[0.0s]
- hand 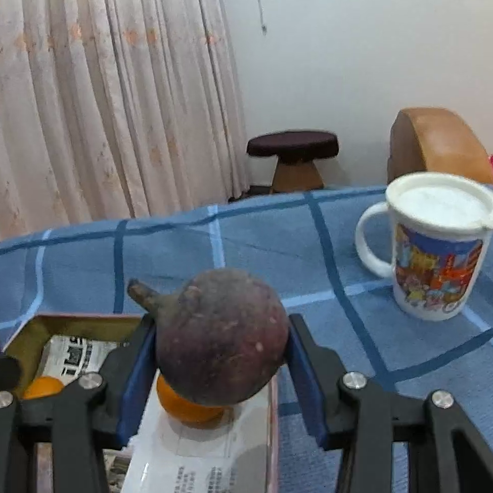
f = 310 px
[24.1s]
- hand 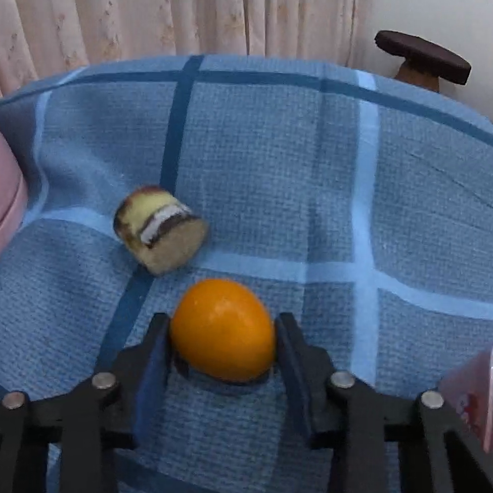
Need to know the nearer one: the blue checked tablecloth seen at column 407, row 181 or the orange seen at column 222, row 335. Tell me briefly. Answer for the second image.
Looks like the orange.
